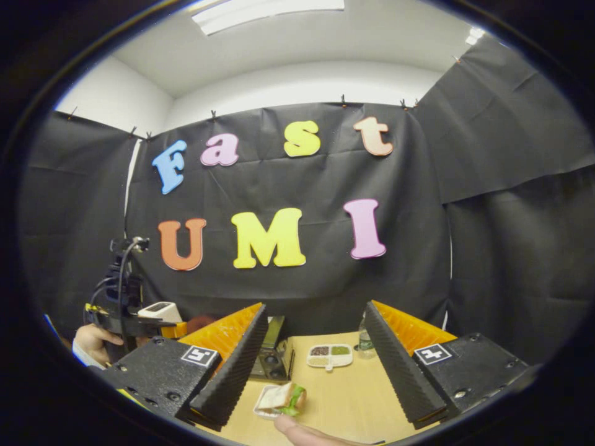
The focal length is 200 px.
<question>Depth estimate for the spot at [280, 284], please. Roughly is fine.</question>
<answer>around 91cm</answer>
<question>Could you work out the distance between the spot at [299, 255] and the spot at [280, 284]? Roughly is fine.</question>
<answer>around 18cm</answer>
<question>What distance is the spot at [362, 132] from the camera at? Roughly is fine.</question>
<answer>around 98cm</answer>
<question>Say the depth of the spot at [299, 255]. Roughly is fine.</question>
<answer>around 93cm</answer>
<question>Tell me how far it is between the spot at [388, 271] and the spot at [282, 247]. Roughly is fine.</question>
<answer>around 53cm</answer>
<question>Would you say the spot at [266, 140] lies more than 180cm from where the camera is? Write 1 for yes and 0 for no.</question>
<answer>0</answer>
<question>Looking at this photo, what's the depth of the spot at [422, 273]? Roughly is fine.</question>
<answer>around 85cm</answer>
